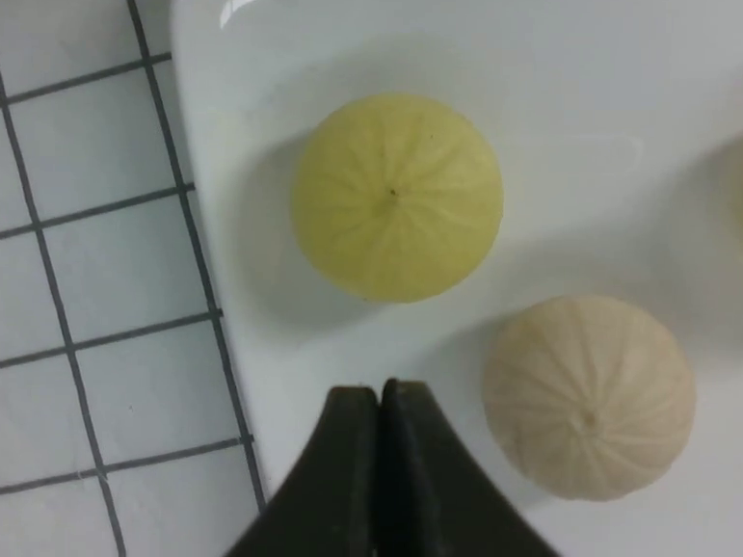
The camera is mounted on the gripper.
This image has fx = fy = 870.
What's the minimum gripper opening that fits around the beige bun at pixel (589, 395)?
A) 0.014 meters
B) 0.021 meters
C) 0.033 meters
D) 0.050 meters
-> D
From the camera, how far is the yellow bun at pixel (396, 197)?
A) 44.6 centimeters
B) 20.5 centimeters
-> B
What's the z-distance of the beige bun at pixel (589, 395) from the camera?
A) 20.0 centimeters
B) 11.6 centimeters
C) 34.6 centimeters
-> A
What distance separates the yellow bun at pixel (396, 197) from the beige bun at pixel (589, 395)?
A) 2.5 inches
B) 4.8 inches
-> A
